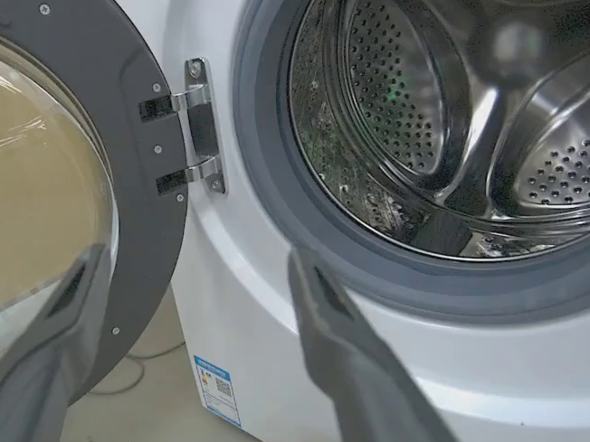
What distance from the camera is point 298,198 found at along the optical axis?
1.551 ft

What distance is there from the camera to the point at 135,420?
70.9cm

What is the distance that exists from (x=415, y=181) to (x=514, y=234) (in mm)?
161

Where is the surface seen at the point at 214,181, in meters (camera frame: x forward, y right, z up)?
(0.475, -0.086, 0.043)

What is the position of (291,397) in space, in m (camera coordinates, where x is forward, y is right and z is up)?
(0.545, -0.004, -0.215)

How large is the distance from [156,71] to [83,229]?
0.159m

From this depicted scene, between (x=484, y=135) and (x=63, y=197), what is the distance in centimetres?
59.6

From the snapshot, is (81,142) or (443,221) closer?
(81,142)

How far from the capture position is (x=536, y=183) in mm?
710

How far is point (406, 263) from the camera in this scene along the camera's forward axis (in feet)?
1.480

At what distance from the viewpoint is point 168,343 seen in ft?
2.935

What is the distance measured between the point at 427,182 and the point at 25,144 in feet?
2.046

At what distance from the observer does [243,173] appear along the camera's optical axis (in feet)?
1.520

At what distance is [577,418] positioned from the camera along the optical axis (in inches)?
14.61

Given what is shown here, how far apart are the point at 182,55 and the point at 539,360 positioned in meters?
0.407

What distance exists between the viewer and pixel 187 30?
41.9cm

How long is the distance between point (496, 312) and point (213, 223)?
11.15 inches

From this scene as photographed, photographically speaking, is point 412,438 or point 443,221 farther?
point 443,221

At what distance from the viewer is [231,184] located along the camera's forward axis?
0.476 metres

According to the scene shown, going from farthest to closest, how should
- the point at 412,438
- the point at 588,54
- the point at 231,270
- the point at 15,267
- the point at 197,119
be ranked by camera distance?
the point at 588,54 → the point at 231,270 → the point at 197,119 → the point at 15,267 → the point at 412,438

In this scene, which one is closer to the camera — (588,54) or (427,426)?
(427,426)

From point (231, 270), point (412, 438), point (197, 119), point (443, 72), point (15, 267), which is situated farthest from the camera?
point (443, 72)

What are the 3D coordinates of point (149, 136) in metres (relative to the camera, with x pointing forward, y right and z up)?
(0.401, -0.135, 0.080)
